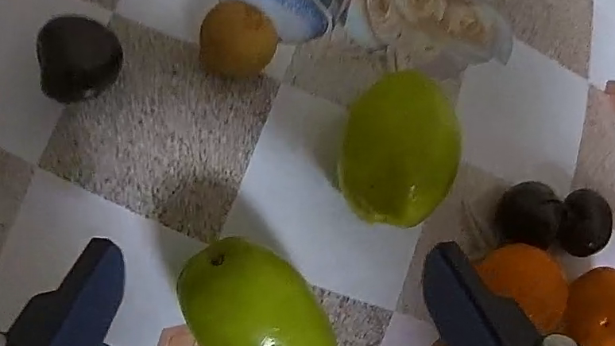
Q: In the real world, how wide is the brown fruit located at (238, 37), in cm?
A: Approximately 2.5 cm.
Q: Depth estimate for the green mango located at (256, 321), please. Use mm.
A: About 120 mm.
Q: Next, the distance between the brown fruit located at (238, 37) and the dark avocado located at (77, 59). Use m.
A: It's about 0.051 m.
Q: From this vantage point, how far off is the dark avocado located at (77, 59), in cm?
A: Close to 14.2 cm.
